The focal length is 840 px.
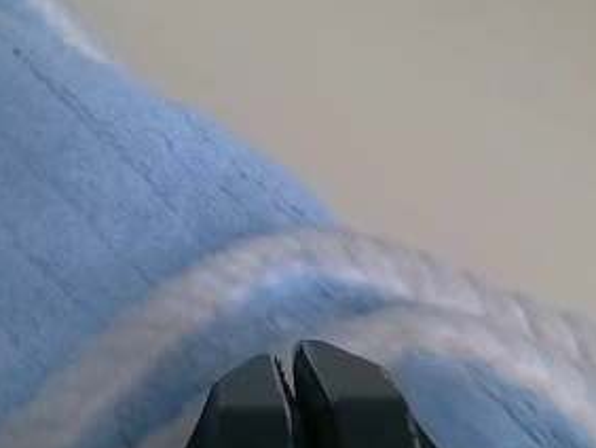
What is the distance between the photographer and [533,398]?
0.107 m

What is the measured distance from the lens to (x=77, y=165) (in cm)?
14.0

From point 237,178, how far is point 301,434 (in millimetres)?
71

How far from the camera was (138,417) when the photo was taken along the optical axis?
0.098 meters

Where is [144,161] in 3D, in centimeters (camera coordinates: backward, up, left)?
(-14.2, 1.0, 2.6)

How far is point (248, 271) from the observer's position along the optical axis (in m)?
0.119

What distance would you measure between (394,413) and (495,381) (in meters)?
0.037

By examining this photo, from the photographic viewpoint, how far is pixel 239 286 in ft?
0.383

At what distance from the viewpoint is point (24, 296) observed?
116 mm

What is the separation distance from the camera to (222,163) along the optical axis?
145mm

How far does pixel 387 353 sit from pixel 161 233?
0.136 feet

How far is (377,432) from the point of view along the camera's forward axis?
0.236 ft

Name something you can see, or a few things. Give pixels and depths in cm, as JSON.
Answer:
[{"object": "pale hem", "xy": [28, 440], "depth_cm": 9.4}]

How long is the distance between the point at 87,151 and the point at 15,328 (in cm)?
4.2

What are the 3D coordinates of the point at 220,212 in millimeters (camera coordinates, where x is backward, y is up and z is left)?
(-136, 2, 12)
